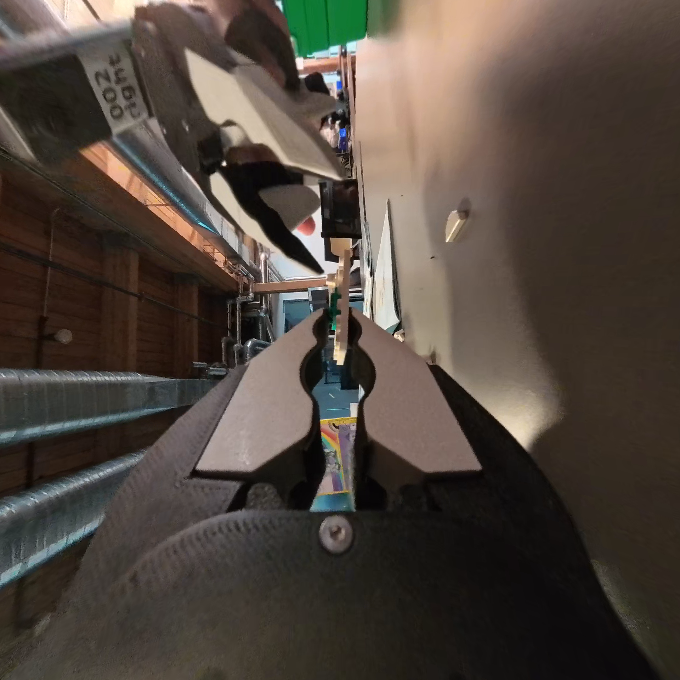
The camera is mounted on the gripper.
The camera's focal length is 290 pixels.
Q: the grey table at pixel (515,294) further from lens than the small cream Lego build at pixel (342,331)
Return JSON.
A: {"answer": false}
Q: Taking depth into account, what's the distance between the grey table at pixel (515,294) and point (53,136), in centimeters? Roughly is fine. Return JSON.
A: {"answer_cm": 24}
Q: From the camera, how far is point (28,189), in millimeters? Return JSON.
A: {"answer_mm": 2346}
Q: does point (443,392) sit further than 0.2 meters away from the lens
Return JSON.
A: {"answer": false}
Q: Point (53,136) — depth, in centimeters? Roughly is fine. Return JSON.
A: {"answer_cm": 15}
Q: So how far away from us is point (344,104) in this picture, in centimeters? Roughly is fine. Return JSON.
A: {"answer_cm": 290}
